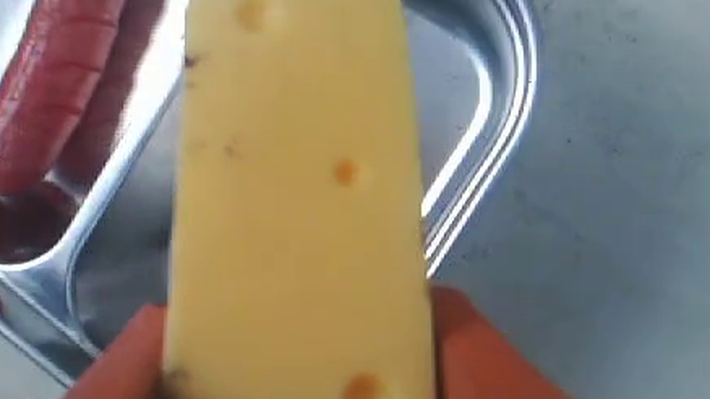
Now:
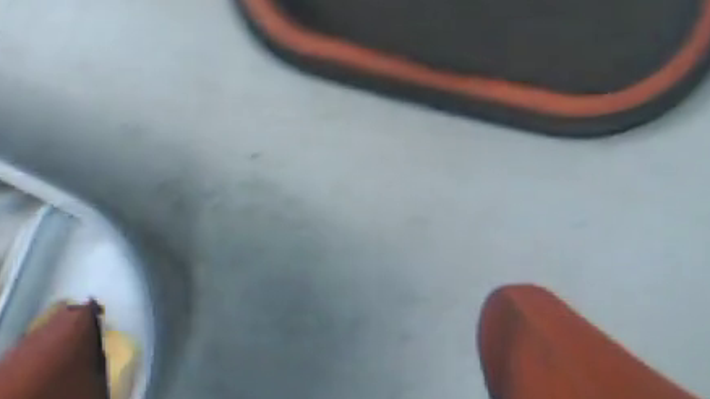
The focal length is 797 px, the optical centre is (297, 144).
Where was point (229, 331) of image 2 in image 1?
[529, 140]
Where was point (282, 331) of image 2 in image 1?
[591, 148]
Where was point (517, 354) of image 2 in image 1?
on the gripper
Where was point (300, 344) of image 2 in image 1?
[609, 164]
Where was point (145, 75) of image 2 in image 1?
out of view
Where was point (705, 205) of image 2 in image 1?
out of view
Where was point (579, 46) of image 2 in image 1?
out of view
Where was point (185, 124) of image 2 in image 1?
out of view
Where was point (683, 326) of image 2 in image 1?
out of view
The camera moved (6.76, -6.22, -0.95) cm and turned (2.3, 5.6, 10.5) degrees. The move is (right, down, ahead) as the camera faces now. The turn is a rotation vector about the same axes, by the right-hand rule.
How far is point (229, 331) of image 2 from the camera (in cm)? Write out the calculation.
Same point in image 1: (529, 140)
Lens distortion: small
Corrected for the turn = (529, 140) rotated by (-2.3, -5.6, -10.5) degrees = (445, 137)
Disparity in x = 445 - 229 = 216 px
Pixels from centre = 445 - 297 = 148 px
Depth = (focal length * move right - pixels from centre * move ahead) / disparity = (797 * 6.76 - 148 * (-0.95)) / 216 = (5387.72 - (-140.6)) / 216 = 5528.32 / 216 = 25.6 cm
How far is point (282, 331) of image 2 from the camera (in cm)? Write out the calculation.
Same point in image 1: (591, 148)
Lens distortion: small
Corrected for the turn = (591, 148) rotated by (-2.3, -5.6, -10.5) degrees = (505, 134)
Disparity in x = 505 - 282 = 223 px
Pixels from centre = 505 - 297 = 208 px
Depth = (focal length * move right - pixels from centre * move ahead) / disparity = (797 * 6.76 - 208 * (-0.95)) / 223 = (5387.72 - (-197.6)) / 223 = 5585.32 / 223 = 25.0 cm
